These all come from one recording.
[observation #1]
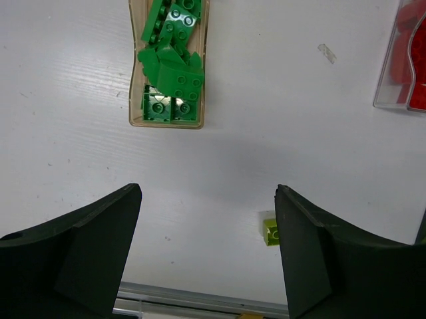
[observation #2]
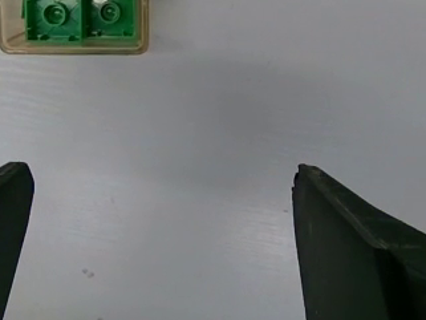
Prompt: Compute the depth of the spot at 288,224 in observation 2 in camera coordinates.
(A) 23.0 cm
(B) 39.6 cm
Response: (B)

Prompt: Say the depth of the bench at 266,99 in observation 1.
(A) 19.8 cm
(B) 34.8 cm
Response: (B)

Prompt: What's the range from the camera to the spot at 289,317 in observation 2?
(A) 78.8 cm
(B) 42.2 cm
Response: (B)

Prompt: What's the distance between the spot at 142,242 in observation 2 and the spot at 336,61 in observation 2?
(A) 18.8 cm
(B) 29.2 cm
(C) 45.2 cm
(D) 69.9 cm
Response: (A)

